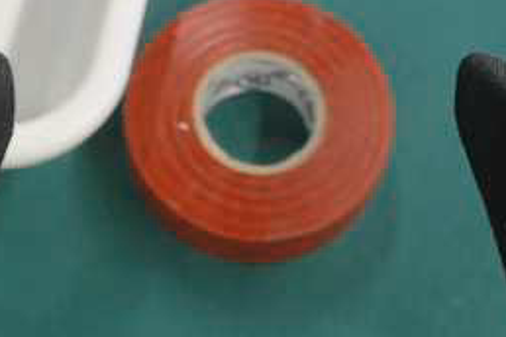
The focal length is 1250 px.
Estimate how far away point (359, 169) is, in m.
0.334
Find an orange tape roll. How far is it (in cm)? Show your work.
Location: (242, 210)
Edge pixels: (126, 129), (393, 129)
Size in pixels = 393 - 126 = 267 px
Real size ≈ 7.3 cm
Depth = focal length · real size / size in pixels = 1250 · 7.3 / 267 = 34.2 cm
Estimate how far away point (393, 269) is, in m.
0.341
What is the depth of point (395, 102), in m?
0.365
